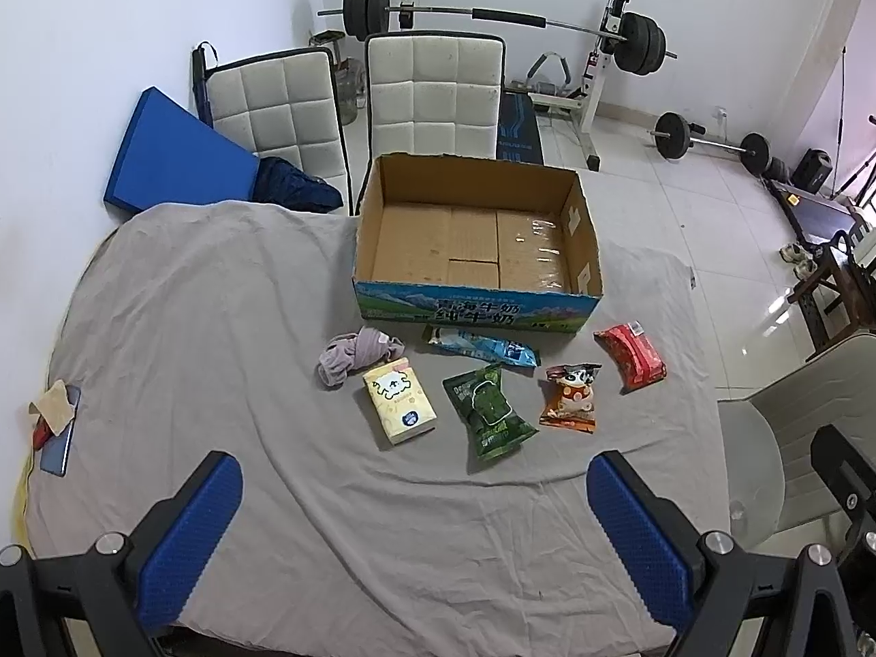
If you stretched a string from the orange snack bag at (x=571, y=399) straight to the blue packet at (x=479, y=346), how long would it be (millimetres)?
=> 145 mm.
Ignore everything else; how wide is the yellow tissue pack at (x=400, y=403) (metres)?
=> 0.064 m.
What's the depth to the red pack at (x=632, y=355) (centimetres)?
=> 54.7 cm.
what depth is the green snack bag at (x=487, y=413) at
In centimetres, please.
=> 50.4 cm.
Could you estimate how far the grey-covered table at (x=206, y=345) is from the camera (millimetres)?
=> 568 mm.
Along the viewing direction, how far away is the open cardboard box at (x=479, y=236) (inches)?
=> 26.6 in.
